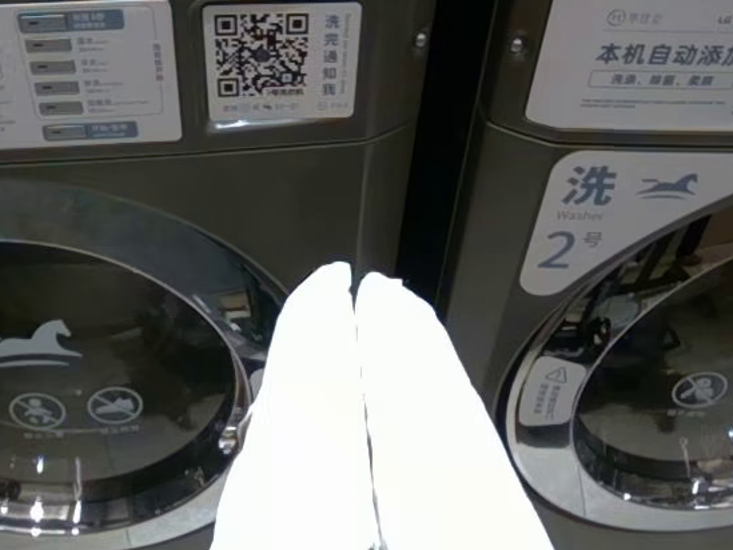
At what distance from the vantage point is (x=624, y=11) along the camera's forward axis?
604 millimetres

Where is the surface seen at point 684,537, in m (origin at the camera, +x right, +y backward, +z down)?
(0.395, -1.123, 0.329)

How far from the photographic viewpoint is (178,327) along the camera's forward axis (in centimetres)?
77.8

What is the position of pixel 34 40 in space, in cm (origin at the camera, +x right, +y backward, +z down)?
(-20.8, -54.9, -14.6)

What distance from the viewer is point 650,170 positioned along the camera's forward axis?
2.293ft

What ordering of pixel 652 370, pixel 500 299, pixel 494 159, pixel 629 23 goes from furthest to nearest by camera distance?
pixel 652 370 → pixel 500 299 → pixel 494 159 → pixel 629 23

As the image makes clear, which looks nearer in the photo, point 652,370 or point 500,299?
point 500,299

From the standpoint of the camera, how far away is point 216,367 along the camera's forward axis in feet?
2.696

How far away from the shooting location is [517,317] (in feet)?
2.658

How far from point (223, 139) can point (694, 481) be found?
28.09 inches

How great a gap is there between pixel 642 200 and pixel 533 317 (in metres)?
0.147

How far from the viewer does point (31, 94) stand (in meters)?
0.576

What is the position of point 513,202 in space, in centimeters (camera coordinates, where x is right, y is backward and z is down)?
(11.3, -72.1, -5.6)

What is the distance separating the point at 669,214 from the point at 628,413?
294mm

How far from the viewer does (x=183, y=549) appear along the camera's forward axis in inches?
40.58

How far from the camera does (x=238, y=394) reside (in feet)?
2.779

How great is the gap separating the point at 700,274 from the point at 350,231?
0.310 meters

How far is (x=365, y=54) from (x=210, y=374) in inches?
14.05

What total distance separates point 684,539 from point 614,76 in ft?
2.356

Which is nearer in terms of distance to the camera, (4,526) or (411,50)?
(411,50)

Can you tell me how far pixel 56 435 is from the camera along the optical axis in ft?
2.820

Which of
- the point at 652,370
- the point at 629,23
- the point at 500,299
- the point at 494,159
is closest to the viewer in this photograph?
the point at 629,23

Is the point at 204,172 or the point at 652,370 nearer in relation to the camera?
the point at 204,172
